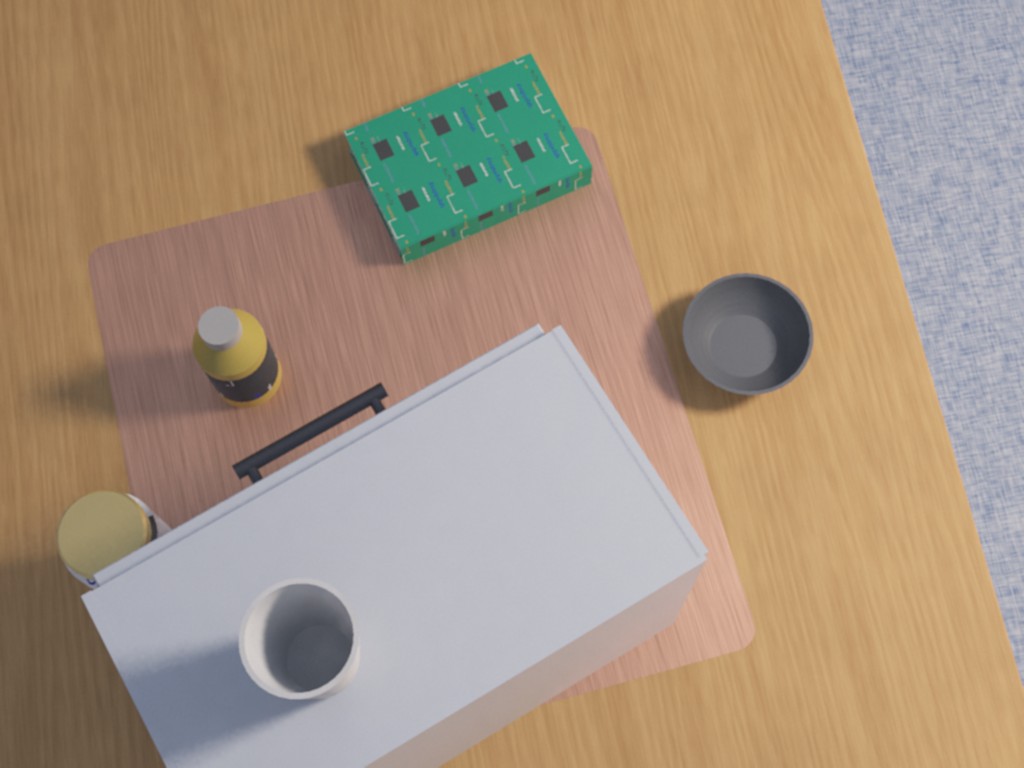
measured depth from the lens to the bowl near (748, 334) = 1.162 m.
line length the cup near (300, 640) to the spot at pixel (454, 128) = 0.505 m.
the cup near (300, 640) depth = 0.854 m.
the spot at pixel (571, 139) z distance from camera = 1.190 m.
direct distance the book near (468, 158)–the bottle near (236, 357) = 0.263 m.
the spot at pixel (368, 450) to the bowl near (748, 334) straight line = 0.395 m.
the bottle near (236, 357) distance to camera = 1.072 m.
